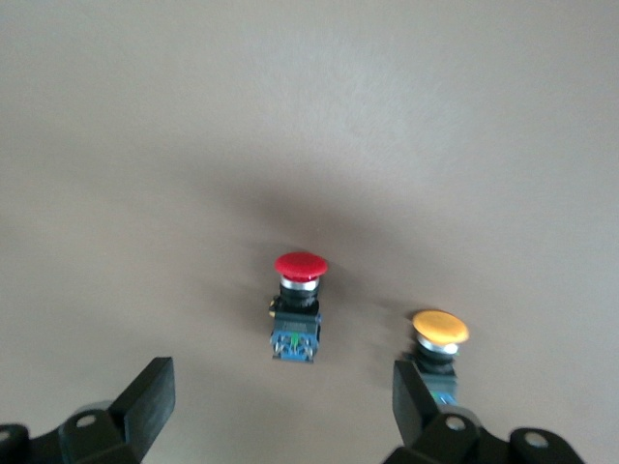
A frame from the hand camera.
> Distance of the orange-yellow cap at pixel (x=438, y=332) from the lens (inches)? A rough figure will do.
Its depth is about 11 in.
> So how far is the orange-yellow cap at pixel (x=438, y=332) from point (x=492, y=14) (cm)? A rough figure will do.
~22 cm
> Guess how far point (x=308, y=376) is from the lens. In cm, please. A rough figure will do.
Looks like 32 cm.
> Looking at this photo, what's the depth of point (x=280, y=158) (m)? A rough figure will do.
I'd say 0.28 m.
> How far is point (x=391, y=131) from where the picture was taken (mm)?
It's roughly 270 mm from the lens.
